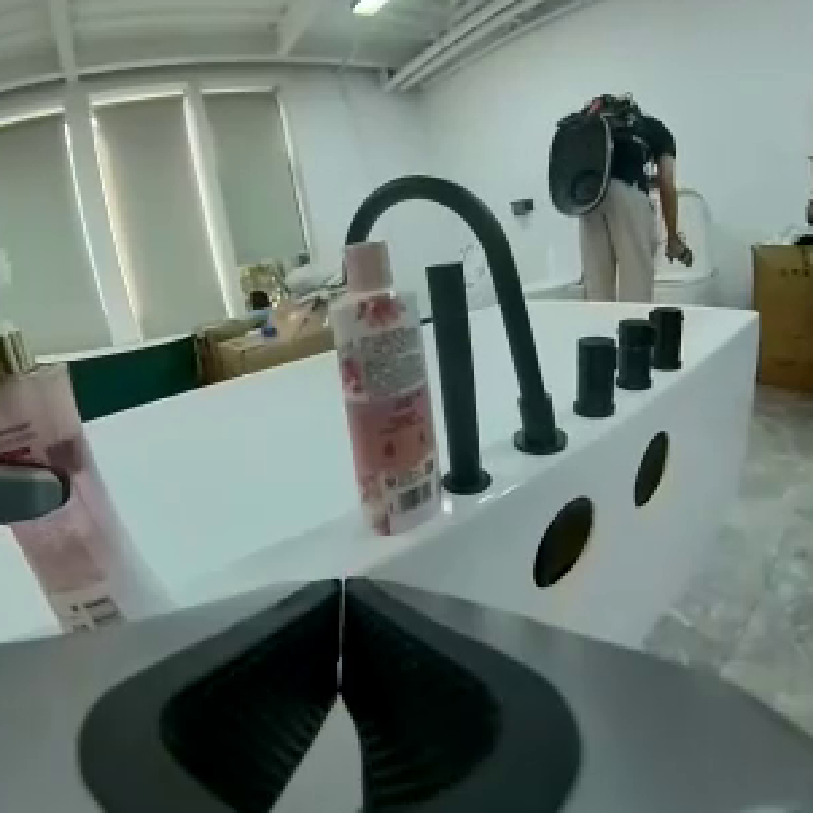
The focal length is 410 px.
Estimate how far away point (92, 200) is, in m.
2.50
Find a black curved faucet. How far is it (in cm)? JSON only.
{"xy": [542, 437], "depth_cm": 34.7}
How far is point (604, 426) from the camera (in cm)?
36.9
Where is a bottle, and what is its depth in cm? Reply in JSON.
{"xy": [380, 340], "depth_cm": 24.7}
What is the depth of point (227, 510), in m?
0.36
